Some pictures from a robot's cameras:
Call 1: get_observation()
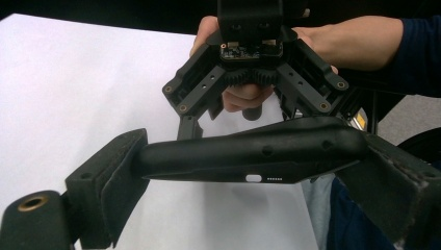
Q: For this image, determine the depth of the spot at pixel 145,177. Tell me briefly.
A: Estimated at 3.4 in.
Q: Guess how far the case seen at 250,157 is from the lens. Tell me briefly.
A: The depth is 3.0 in.
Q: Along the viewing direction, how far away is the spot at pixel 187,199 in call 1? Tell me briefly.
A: 8.7 in.
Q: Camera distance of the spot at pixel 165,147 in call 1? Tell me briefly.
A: 3.3 in from the camera.
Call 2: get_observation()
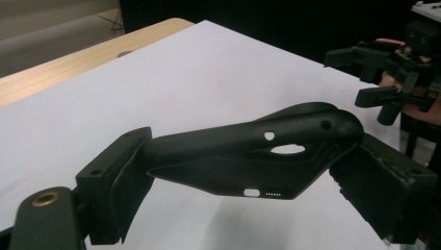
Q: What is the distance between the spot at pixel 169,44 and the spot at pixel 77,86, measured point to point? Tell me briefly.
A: Around 8.3 in.
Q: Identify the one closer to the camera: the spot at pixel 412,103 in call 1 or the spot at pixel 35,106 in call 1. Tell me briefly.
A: Should be the spot at pixel 35,106 in call 1.
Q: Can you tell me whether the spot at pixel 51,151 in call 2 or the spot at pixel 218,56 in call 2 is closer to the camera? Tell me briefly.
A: the spot at pixel 51,151 in call 2
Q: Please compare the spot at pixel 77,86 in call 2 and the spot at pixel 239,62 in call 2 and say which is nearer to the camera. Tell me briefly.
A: It looks like the spot at pixel 77,86 in call 2 is nearer.
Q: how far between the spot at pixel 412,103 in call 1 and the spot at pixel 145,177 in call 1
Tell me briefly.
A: Just about 69.2 in.
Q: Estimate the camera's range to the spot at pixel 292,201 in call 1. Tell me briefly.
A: Around 9.2 in.
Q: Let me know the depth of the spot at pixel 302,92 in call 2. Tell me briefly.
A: That's 16.8 in.
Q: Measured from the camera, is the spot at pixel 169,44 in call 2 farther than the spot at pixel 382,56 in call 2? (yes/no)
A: yes
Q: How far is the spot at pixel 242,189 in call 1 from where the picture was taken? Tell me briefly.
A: 9.3 in.
